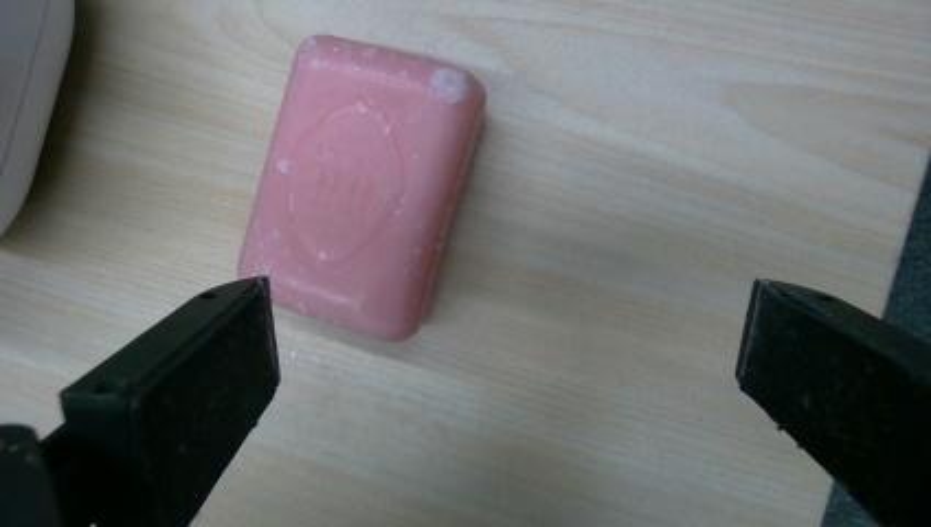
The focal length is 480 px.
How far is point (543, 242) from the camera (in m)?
0.149
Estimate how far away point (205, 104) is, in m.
0.164
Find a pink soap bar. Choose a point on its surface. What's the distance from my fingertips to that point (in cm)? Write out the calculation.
Where the fingertips would meet: at (502, 291), depth: about 11.2 cm
Pink soap bar: at (383, 106), depth: about 12.5 cm
Forward = object depth - fingertip depth = 12.5 - 11.2 = 1.3 cm
Right of the fingertips: about -3.0 cm
Down from the fingertips: about -4.7 cm
Straight-line distance = sqrt(forward^2 + right^2 + down^2) = sqrt(1.3^2 + (-3.0)^2 + (-4.7)^2) = 5.7 cm
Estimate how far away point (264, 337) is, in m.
0.087
